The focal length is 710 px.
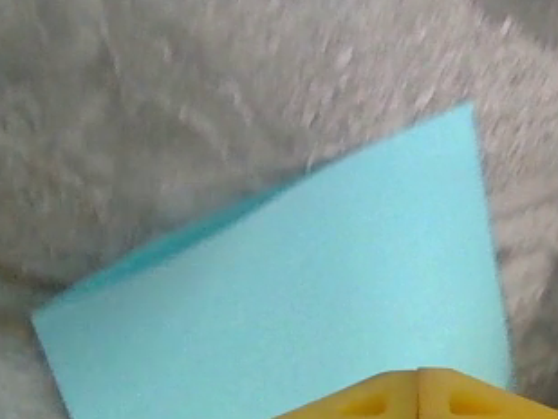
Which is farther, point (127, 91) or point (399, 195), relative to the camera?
point (399, 195)

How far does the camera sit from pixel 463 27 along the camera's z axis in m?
0.149

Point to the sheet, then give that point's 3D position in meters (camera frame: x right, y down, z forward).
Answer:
[306, 306], at (0.006, 0.019, 0.141)

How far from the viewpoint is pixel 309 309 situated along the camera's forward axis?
0.464 ft

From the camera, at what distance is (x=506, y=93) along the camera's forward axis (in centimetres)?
15.9

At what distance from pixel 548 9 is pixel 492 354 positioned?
0.284 feet

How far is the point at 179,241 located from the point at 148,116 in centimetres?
2.2

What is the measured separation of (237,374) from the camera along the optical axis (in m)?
0.135

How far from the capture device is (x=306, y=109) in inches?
5.19

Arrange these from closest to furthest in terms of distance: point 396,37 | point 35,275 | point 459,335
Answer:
point 35,275 < point 396,37 < point 459,335

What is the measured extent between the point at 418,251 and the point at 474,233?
0.058 ft

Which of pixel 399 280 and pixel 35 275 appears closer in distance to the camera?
pixel 35 275

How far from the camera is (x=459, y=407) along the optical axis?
0.080m

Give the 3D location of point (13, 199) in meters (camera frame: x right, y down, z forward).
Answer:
(-0.037, -0.002, 0.109)

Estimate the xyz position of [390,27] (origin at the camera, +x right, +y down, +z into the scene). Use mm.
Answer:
(22, -36, 138)

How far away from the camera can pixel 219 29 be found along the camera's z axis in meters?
0.120

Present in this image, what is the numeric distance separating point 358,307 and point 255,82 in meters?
0.052

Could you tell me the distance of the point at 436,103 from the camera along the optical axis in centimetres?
14.8
